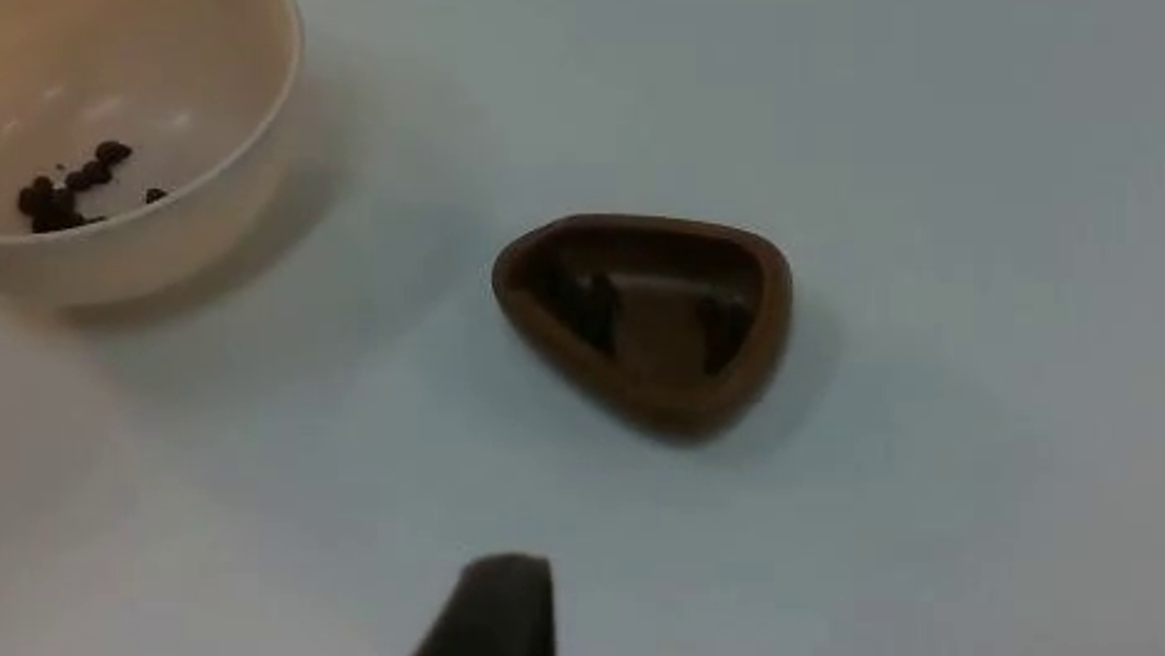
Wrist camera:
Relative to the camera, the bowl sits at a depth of 53 cm.
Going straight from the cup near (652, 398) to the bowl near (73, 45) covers 25 cm.
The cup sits 44 cm from the camera.
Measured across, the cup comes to 9 cm.
